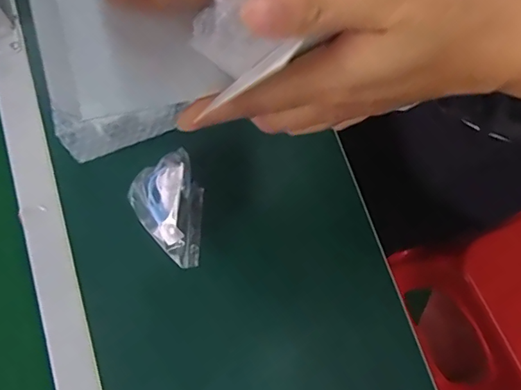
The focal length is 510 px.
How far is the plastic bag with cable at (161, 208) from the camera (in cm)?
49.9
